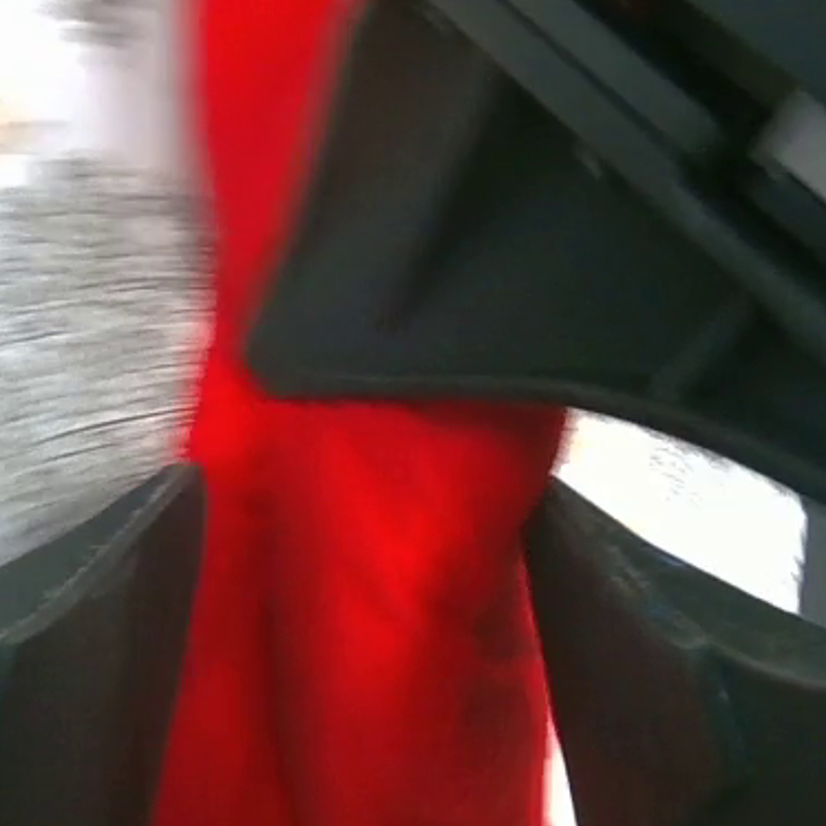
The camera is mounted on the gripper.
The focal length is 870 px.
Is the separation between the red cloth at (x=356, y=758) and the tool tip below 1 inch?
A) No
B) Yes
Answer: A
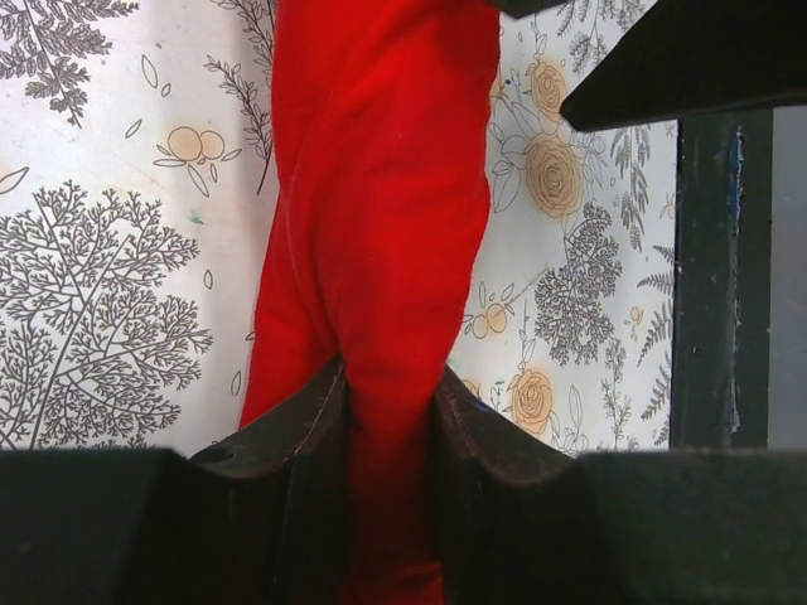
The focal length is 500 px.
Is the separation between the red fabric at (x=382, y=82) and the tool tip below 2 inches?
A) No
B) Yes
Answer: A
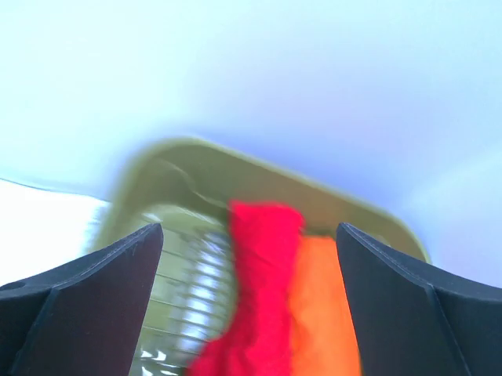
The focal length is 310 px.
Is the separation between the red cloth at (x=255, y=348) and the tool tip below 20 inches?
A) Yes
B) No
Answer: A
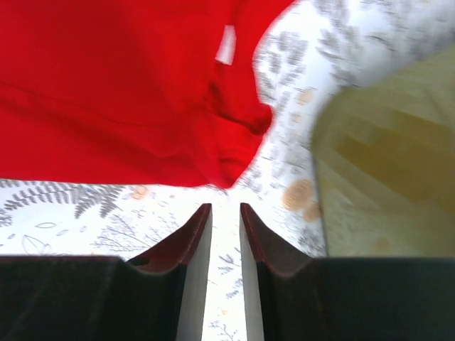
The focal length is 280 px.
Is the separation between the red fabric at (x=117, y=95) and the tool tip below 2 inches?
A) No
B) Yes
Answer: A
